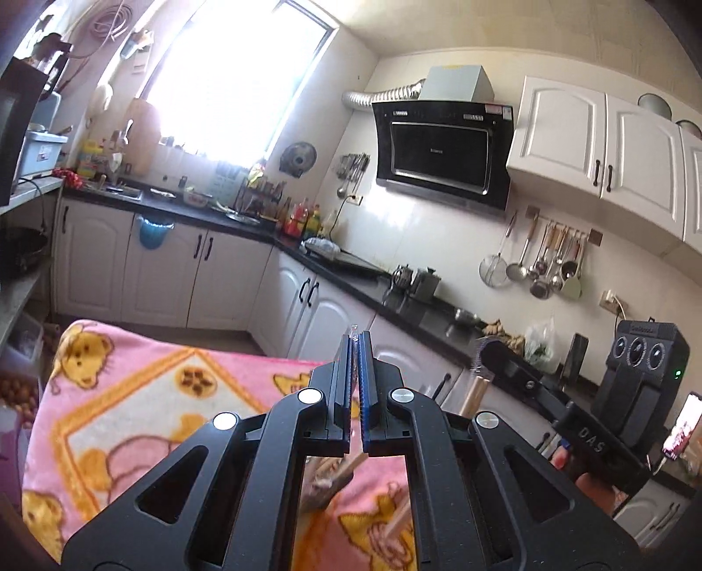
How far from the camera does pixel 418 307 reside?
1.168m

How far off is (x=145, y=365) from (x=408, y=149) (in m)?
1.597

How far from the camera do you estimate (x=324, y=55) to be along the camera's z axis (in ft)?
5.544

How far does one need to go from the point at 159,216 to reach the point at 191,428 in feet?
3.537

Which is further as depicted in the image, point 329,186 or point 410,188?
point 329,186

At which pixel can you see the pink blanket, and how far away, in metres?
(131, 395), 0.322 metres

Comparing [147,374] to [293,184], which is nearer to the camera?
[147,374]

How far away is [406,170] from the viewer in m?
1.532

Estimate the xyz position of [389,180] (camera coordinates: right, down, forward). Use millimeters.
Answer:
(251, -633, 1637)

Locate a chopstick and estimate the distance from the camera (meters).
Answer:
(351, 466), 0.266 meters

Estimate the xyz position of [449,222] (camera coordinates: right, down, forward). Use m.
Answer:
(0.556, -0.322, 1.430)

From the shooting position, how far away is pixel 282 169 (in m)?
1.911

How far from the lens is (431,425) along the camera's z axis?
0.065m

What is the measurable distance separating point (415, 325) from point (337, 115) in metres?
1.964

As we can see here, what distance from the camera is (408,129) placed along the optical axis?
1369mm

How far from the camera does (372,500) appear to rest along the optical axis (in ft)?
1.088

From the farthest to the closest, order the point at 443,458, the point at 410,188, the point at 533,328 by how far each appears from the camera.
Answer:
the point at 410,188
the point at 533,328
the point at 443,458

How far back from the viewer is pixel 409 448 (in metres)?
0.066

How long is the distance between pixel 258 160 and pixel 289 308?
1.189 m
